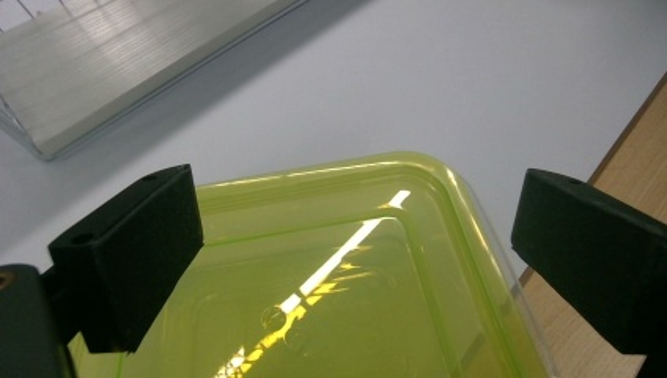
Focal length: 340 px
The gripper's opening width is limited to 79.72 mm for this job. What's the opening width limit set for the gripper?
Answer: 79.72 mm
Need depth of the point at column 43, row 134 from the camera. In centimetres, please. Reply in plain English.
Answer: About 20.9 cm.
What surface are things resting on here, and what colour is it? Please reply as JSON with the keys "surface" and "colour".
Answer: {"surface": "tabletop", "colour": "white"}
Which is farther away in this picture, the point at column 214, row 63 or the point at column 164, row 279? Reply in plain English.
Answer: The point at column 214, row 63, it's more distant.
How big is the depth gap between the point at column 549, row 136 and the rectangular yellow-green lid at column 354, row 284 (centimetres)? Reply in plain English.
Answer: 3.9 cm.
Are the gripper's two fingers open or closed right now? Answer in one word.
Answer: Open
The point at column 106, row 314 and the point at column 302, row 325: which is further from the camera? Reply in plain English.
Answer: The point at column 302, row 325 is deeper.
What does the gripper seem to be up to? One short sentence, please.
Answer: It seems to be reaching towards a plastic box with a yellow-green lid.
